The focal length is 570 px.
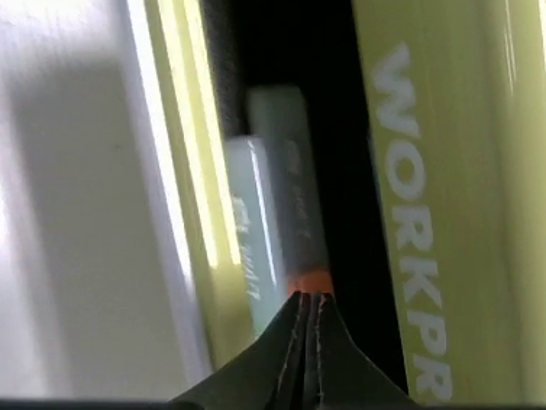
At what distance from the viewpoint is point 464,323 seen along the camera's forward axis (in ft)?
0.52

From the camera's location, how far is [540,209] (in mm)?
138

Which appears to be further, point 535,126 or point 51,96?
point 51,96

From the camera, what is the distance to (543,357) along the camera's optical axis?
0.462 feet

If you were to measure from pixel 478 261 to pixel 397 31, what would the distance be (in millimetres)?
70

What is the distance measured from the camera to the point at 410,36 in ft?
0.52

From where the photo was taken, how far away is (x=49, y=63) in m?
0.28

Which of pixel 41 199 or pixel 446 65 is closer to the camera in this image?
pixel 446 65

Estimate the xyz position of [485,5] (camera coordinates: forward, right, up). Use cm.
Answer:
(13.6, 5.2, 4.9)

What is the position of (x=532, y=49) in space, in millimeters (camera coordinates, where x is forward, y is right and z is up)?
(133, 62, 37)

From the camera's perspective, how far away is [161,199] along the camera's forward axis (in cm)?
16.1

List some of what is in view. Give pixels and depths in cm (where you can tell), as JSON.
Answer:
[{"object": "translucent tube", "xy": [284, 177], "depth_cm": 21.6}, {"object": "paler tube", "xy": [245, 226]}]

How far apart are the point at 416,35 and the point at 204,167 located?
0.07 metres

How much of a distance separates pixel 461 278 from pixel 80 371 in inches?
7.85

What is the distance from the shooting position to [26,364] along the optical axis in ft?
0.88

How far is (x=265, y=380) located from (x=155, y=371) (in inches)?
8.83

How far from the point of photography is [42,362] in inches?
10.69

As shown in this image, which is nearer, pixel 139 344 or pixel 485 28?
pixel 485 28
